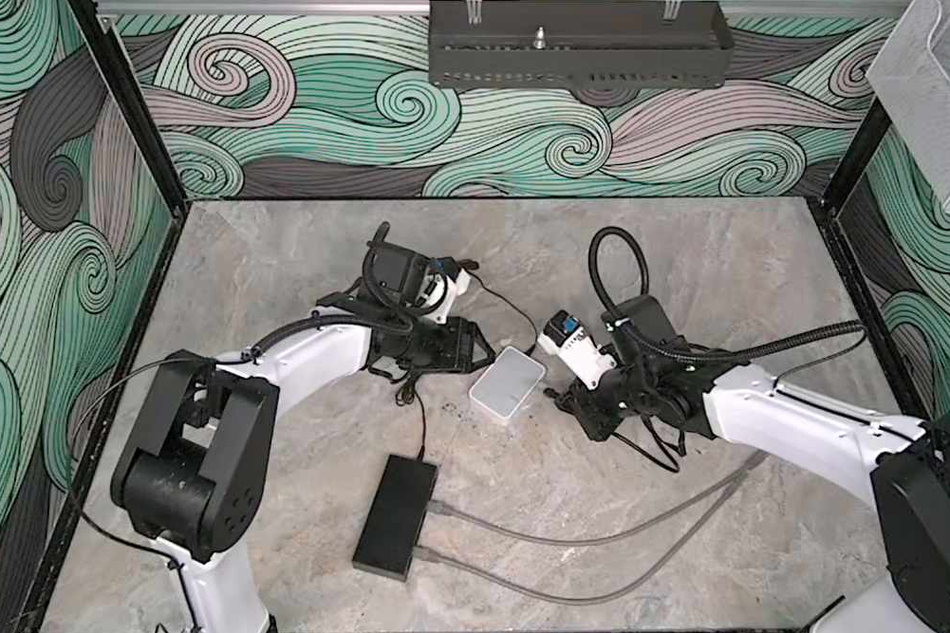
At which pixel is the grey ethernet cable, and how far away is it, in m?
(441, 508), 0.871 m
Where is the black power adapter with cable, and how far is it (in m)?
(405, 395), 0.984 m
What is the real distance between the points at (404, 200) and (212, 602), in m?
0.810
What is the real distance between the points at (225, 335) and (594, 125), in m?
0.695
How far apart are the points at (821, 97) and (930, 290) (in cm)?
34.9
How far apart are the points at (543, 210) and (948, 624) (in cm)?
87.5
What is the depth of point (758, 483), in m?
0.908
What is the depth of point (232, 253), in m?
1.172
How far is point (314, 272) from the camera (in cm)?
114.2
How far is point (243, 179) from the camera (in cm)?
126.0
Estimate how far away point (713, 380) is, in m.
0.643
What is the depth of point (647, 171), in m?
1.248
